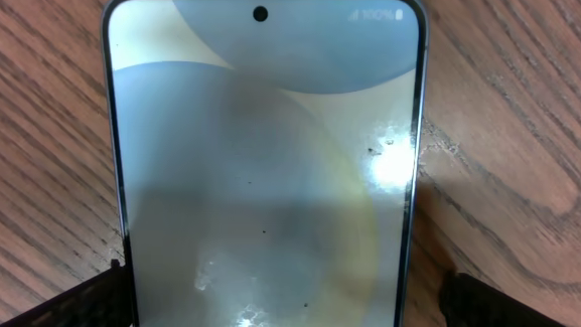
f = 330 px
Using depth, how far is the spot at column 151, row 56 from the spot at column 576, row 250 in millimetres?
130 millimeters

What distance is the phone at column 262, row 161 from the camera at in millimetres?
83 millimeters

What depth does the camera see the spot at column 108, row 243 at in millimetres?
100 millimeters

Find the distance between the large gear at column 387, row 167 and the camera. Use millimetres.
not in frame

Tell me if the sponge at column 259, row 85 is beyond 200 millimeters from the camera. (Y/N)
not found

